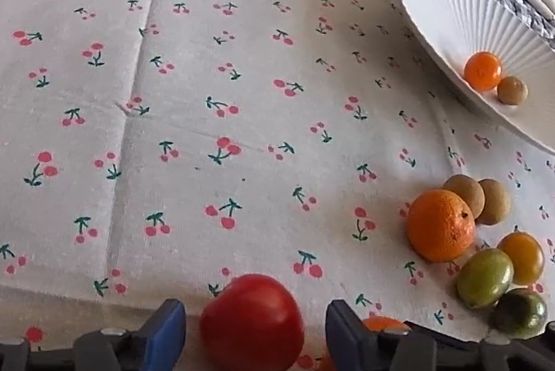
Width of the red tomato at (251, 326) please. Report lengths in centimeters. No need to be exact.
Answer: That'd be about 4 centimeters.
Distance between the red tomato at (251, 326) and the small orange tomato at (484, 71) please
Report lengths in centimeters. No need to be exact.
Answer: Estimated: 29 centimeters.
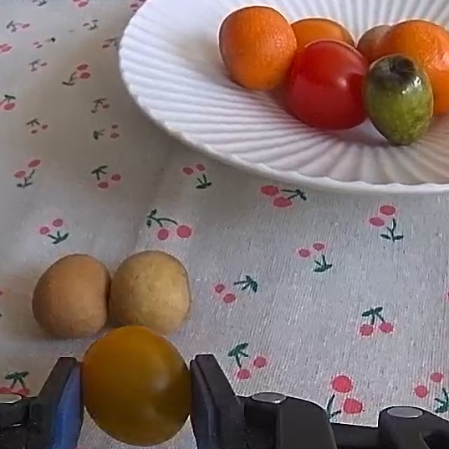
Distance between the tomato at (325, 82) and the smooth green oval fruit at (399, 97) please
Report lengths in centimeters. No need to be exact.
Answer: Estimated: 4 centimeters.
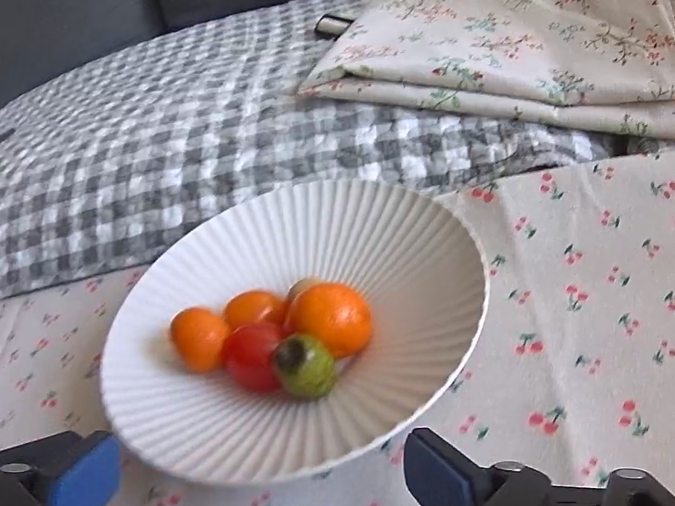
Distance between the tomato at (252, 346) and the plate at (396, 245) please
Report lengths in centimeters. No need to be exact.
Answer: Estimated: 11 centimeters.
